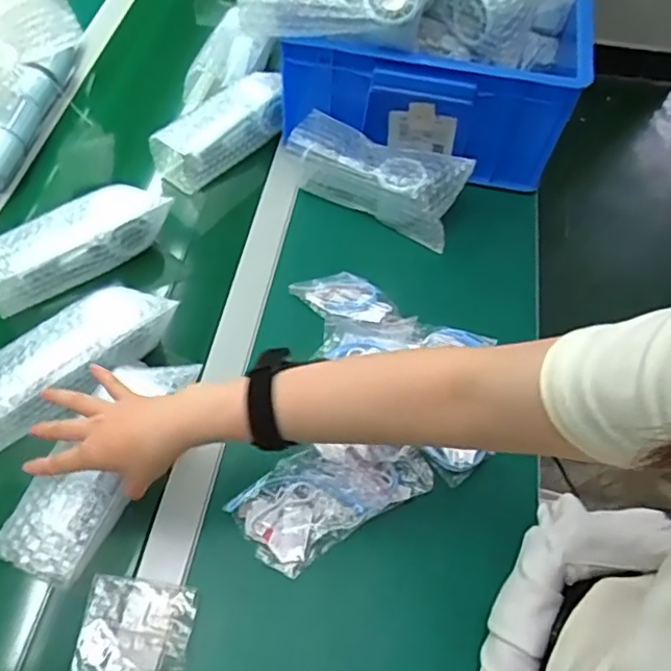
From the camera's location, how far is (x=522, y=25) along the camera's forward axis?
0.689m

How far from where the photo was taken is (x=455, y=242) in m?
0.774

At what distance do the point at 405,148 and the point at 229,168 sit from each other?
226 mm

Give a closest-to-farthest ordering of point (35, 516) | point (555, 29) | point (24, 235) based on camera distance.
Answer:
1. point (35, 516)
2. point (24, 235)
3. point (555, 29)

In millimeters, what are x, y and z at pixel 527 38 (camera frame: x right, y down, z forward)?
(216, -335, 710)

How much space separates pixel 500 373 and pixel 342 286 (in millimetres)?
329

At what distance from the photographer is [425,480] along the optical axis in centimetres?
58.1

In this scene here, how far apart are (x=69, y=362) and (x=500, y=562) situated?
43.1cm

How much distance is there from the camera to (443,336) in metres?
0.656

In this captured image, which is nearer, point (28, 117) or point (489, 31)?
point (489, 31)

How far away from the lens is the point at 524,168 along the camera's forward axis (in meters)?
0.789

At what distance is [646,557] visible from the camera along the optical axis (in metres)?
0.429

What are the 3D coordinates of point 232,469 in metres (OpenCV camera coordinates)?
(-0.096, 0.125, 0.579)

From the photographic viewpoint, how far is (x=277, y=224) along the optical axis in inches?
32.32

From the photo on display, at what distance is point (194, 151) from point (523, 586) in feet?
1.930

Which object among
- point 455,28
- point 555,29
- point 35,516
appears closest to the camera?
point 35,516

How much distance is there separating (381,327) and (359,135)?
237 millimetres

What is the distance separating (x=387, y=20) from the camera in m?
0.638

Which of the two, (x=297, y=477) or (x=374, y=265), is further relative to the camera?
(x=374, y=265)

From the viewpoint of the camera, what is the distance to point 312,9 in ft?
2.077

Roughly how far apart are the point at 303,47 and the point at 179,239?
323mm

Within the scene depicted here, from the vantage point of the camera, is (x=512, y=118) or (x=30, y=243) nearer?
(x=30, y=243)

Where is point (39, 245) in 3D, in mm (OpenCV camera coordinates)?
(-312, -95, 645)
